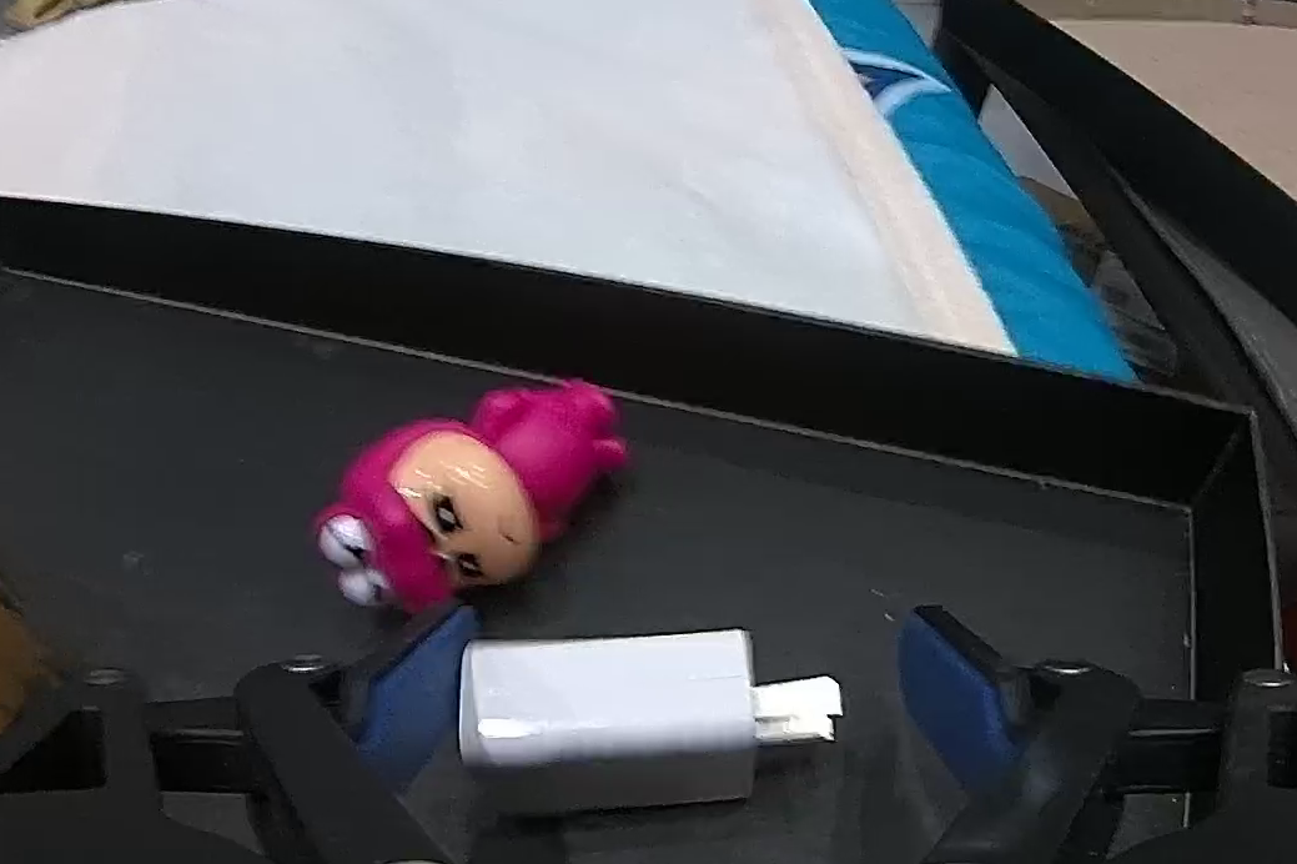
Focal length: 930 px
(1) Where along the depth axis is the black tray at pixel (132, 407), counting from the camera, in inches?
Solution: 9.2 in.
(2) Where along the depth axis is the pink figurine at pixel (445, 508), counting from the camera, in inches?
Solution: 6.8 in.
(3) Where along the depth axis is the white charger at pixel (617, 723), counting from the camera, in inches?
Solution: 5.5 in.
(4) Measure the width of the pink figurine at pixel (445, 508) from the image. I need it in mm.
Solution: 34 mm.
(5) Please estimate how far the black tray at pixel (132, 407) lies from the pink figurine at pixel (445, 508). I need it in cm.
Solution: 13.1 cm.
